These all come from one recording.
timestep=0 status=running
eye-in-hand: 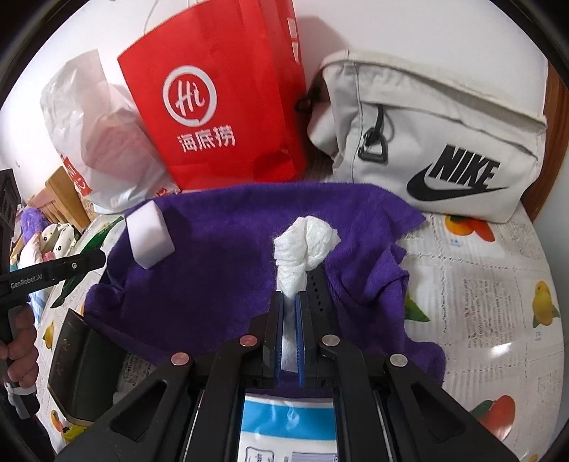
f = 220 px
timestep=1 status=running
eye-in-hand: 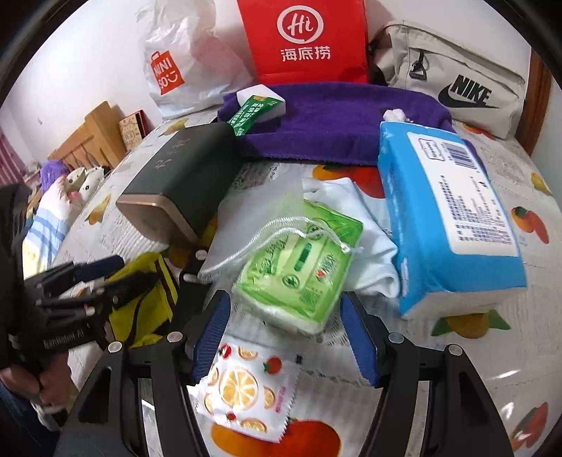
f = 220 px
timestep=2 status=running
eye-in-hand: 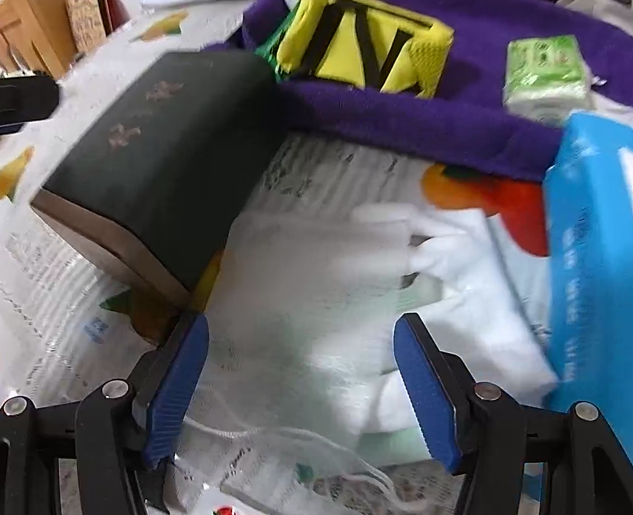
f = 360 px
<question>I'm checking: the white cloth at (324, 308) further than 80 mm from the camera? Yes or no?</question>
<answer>yes</answer>
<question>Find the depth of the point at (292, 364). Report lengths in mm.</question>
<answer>roughly 147 mm</answer>
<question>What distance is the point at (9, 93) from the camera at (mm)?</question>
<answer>roughly 86 mm</answer>
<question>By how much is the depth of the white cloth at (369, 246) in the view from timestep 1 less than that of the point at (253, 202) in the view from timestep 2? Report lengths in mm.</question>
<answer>50 mm</answer>
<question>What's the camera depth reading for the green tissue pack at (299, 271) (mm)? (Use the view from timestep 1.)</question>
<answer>roughly 117 mm</answer>
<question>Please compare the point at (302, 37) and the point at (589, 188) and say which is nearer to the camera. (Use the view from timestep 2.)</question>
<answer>the point at (589, 188)</answer>
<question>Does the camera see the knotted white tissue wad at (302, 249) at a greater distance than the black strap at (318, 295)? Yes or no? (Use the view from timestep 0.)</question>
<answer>no</answer>
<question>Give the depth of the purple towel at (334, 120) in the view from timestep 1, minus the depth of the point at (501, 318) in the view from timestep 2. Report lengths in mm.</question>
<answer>139 mm</answer>
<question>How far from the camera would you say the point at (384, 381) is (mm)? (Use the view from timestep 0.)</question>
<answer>roughly 57 mm</answer>
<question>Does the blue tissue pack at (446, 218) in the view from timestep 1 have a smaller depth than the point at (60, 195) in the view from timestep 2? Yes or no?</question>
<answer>yes</answer>
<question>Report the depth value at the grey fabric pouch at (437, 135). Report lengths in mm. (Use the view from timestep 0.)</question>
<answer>roughly 164 mm</answer>
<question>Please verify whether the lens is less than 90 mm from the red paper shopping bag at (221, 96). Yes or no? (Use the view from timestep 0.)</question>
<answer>no</answer>
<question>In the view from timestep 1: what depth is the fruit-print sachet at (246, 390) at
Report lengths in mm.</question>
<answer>roughly 111 mm</answer>
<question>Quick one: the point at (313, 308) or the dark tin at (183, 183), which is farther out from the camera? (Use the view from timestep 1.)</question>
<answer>the dark tin at (183, 183)</answer>
